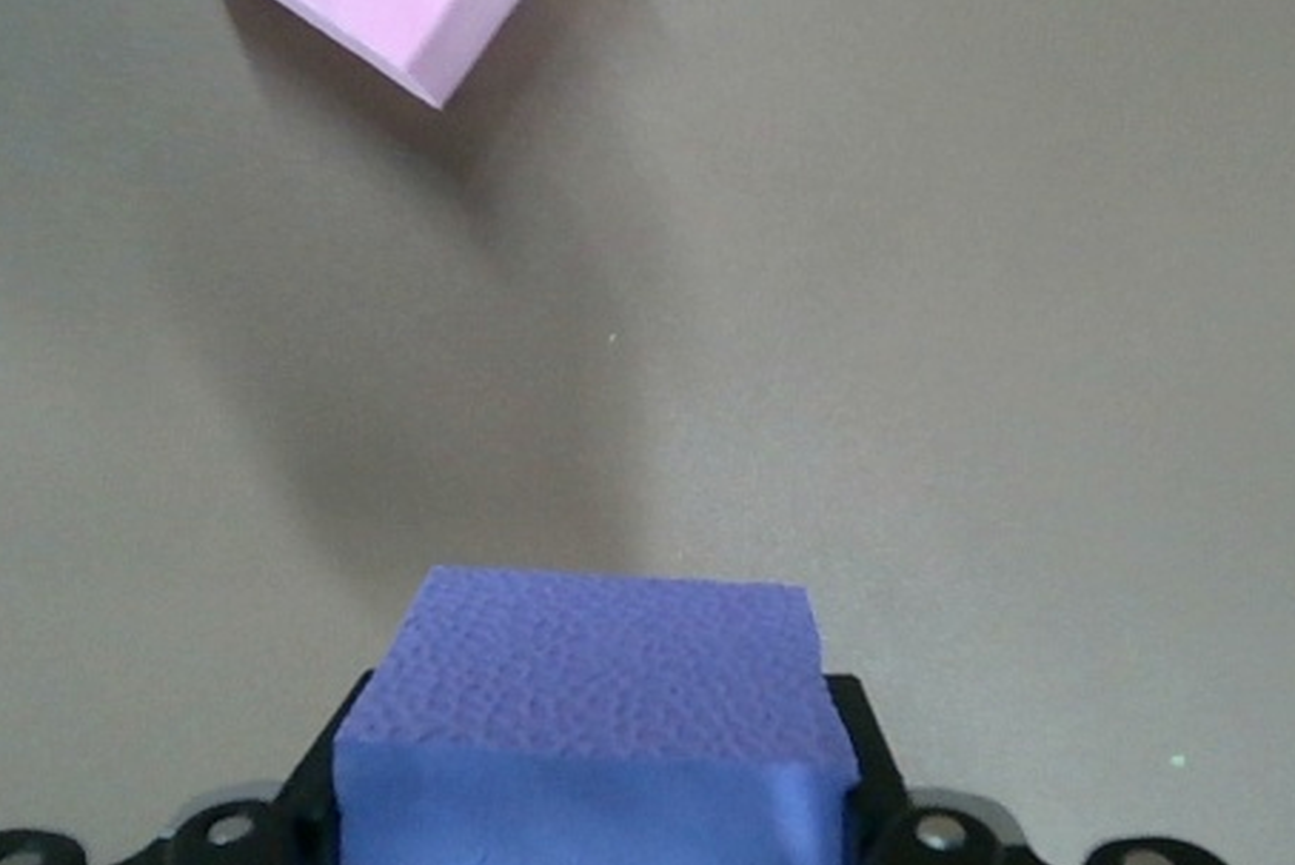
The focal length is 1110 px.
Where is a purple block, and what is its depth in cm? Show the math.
Pixel: (589, 780)
Endpoints: (335, 795), (845, 795)
Apparent size = 845 − 335 = 510 px
True size ≈ 5.8 cm
Depth = focal length × true size ÷ apparent size = 1110 × 5.8 ÷ 510 = 12.6 cm
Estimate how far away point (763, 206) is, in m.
0.25
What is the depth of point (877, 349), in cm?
25.5
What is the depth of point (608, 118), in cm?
24.2
